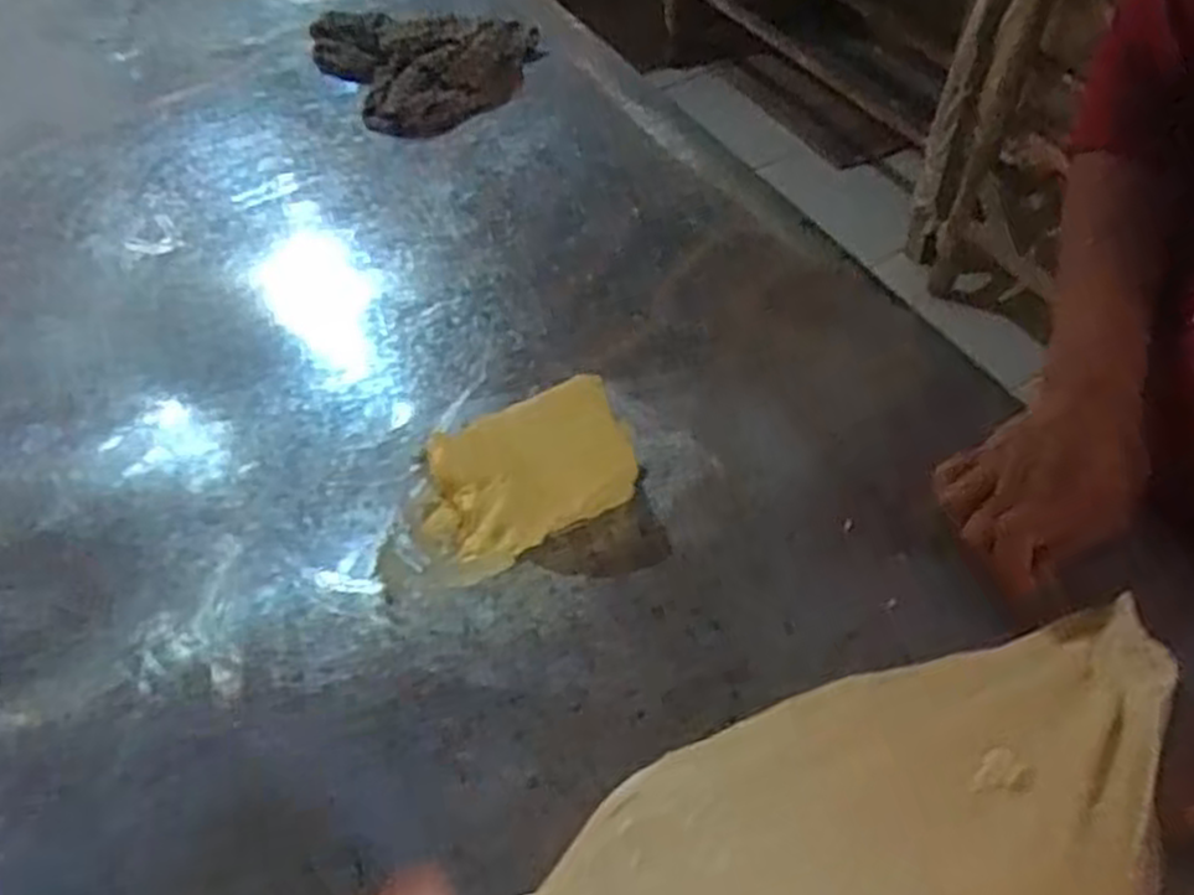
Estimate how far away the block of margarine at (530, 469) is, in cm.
57.3
